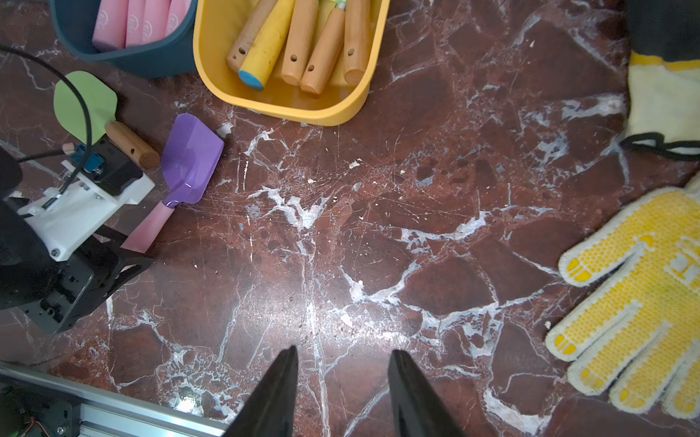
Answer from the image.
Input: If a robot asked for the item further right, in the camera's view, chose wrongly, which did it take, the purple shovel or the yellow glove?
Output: The purple shovel.
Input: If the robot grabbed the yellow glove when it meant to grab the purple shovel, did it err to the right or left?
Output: Right.
